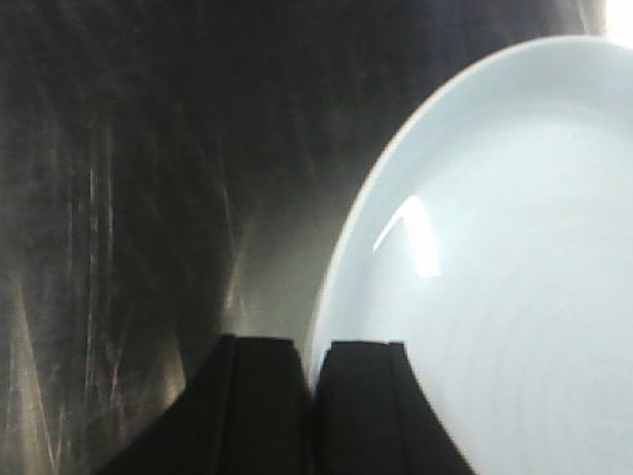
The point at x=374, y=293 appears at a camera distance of 15 cm.
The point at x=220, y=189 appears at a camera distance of 20 cm.
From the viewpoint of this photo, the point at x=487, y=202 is 16 cm away.
